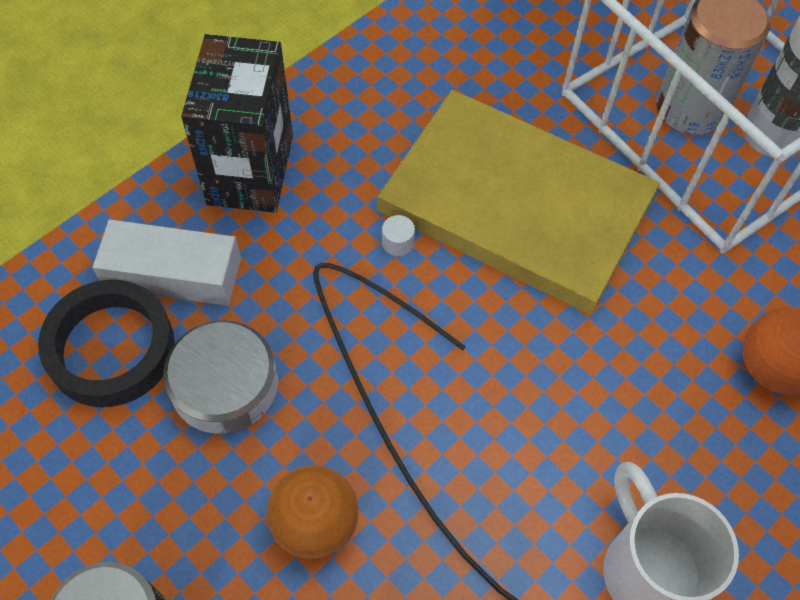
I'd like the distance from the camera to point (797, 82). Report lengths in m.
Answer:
The camera is 0.798 m from point (797, 82).
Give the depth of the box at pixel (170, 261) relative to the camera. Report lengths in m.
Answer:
Somewhere near 0.773 m.
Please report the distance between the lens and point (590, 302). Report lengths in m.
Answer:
0.782 m, roughly.
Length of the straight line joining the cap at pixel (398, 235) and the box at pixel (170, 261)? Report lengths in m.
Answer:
Estimated: 0.188 m.
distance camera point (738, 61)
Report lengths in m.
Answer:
Point (738, 61) sits about 0.797 m away.
